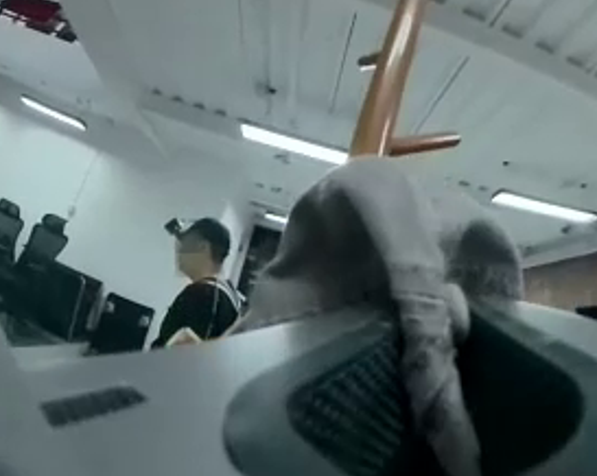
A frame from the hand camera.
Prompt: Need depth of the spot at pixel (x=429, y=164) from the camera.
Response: 301 centimeters, roughly.

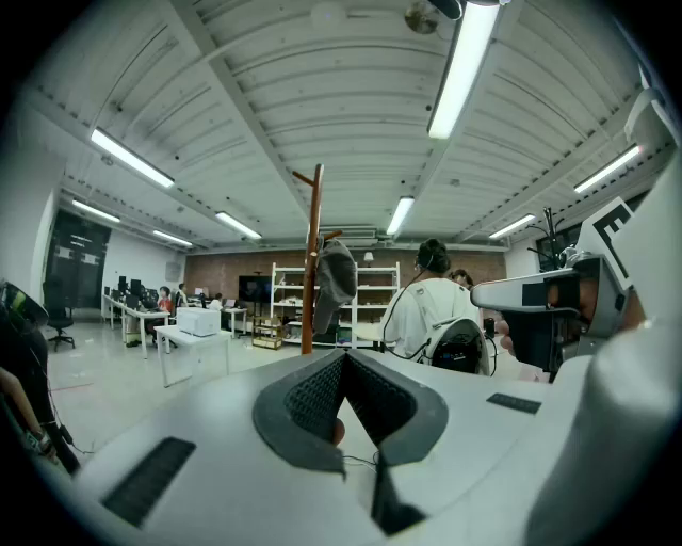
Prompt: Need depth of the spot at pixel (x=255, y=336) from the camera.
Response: 350 centimeters, roughly.

